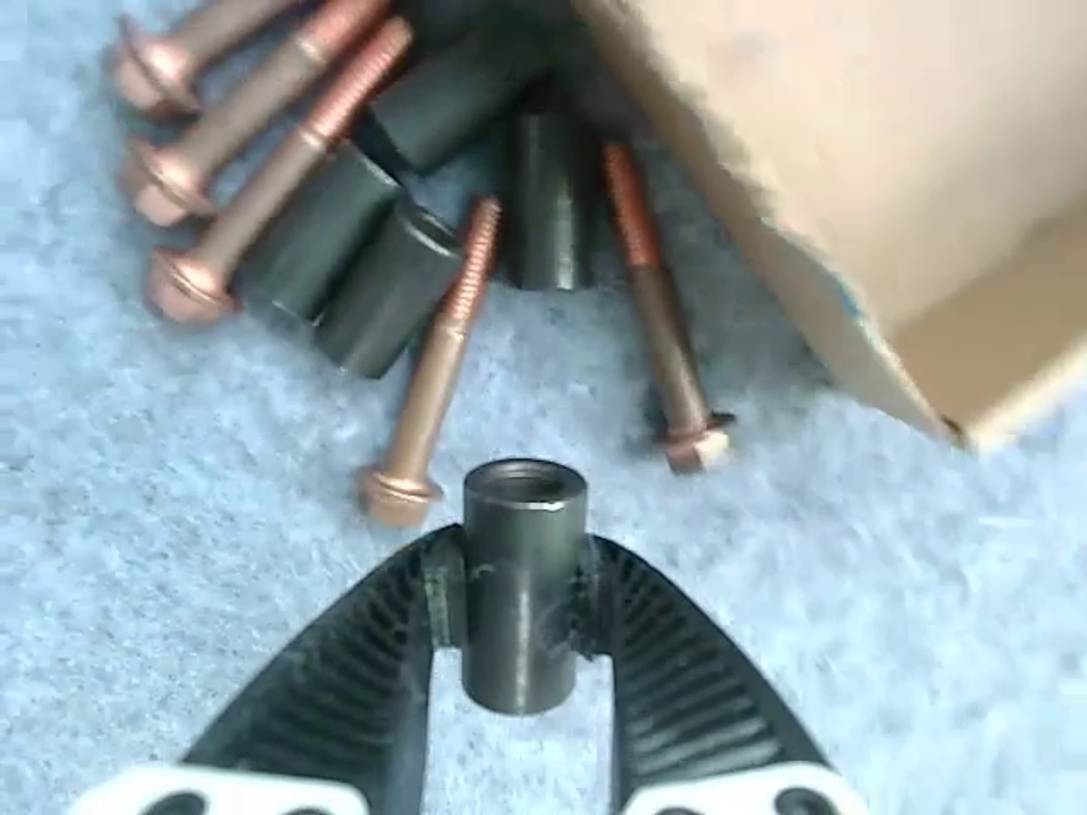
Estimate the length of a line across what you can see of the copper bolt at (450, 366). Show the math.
Physical size ≈ 6.1 cm
Opposite edges: (384, 521), (493, 267)
Size in pixels = √((493 − 384)² + (521 − 267)²) = 276 px
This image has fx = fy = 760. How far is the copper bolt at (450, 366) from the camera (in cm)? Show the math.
Depth = focal length × physical size ÷ size in pixels = 760 × 6.1 ÷ 276 = 16.8 cm
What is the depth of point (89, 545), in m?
0.180
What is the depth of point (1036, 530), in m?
0.192
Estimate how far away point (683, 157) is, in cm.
15.6
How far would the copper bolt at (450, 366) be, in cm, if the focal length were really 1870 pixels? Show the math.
Depth = focal length × physical size ÷ size in pixels = 1870 × 6.1 ÷ 276 = 41.3 cm
